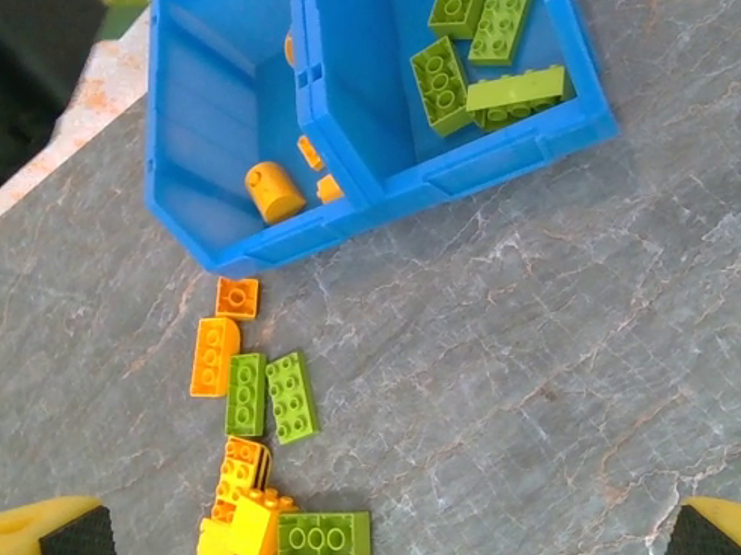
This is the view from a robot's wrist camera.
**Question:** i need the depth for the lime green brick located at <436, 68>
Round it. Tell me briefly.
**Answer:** Maybe 43 centimetres.

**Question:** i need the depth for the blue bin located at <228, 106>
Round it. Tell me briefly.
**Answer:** Maybe 51 centimetres.

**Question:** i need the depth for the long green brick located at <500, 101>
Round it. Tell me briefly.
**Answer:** Maybe 37 centimetres.

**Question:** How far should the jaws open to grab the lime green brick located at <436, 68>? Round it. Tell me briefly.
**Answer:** 4 centimetres, roughly.

